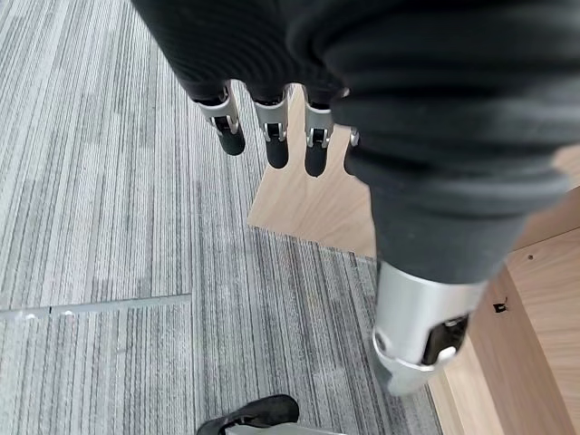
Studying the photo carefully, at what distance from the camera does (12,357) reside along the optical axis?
460mm

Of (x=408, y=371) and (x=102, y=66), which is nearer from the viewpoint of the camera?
(x=408, y=371)

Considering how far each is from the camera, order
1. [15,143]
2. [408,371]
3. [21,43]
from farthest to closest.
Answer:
[21,43] > [15,143] > [408,371]

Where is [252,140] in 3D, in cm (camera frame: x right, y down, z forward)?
(-12.2, -26.1, 79.5)

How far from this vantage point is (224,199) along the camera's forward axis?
2.276ft

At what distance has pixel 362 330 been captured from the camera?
0.669 m

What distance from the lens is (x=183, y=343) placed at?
0.546 meters

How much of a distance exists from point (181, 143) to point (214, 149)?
8.0 centimetres

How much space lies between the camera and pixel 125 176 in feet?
2.118

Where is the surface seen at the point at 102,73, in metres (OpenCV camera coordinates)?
(-0.500, -0.413, 0.739)

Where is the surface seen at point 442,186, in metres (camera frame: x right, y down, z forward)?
(0.026, -0.008, 0.051)

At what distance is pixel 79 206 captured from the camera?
59.0 cm

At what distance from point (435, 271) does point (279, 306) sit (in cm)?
59.2

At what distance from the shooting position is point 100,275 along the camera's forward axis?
0.549 m

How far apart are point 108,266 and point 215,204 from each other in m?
0.252

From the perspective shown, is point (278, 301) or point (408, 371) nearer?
point (408, 371)

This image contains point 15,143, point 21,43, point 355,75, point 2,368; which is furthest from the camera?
point 21,43

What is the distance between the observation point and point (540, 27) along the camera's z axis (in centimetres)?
3.8

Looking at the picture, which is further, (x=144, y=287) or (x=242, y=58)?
(x=144, y=287)

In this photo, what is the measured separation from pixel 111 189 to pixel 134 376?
1.268ft

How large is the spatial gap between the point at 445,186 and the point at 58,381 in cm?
64.2

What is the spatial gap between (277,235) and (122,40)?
2.330 ft

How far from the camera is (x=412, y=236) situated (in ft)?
0.197
